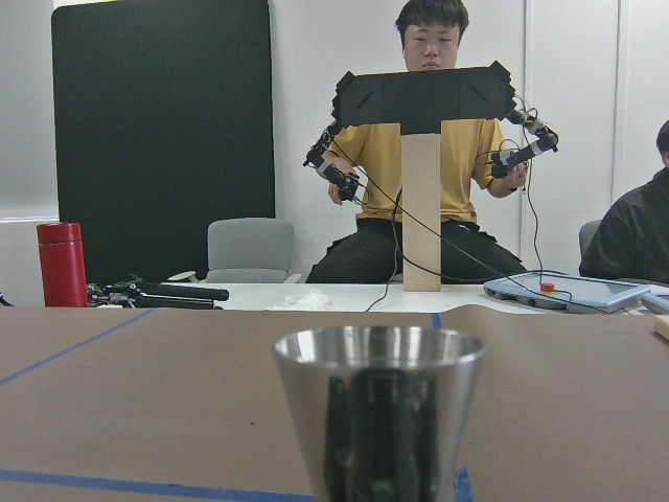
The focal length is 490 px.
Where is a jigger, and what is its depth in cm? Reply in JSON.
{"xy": [387, 420], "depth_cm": 19.9}
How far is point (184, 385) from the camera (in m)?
0.432
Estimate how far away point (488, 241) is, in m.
1.501
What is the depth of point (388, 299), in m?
1.167
